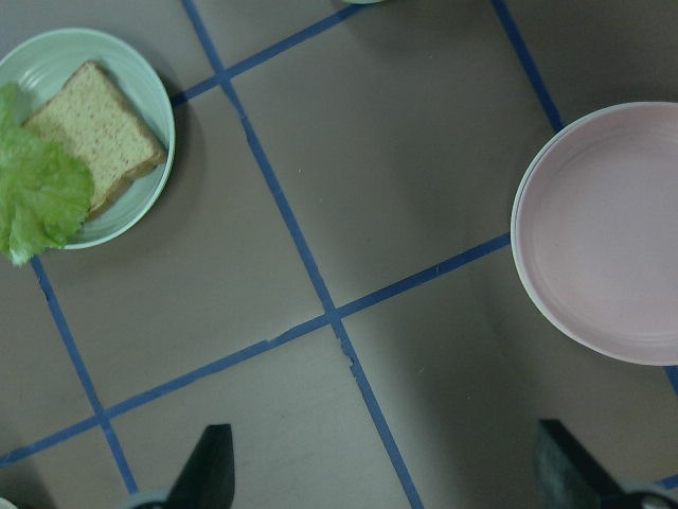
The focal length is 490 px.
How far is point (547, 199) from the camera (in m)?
0.40
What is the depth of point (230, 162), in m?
0.45
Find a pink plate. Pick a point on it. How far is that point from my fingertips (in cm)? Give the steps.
Where the fingertips would meet: pixel (379, 432), depth ≈ 16.0 cm
Pink plate: pixel (594, 222), depth ≈ 40.4 cm
Forward = object depth - fingertip depth = 40.4 - 16.0 = 24.4 cm
Right of the fingertips ≈ 19.6 cm
Down from the fingertips ≈ -8.6 cm
Distance = √(forward² + right² + down²) = √(24.4² + 19.6² + (-8.6)²) = 32.5 cm
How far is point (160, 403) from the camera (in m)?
0.45
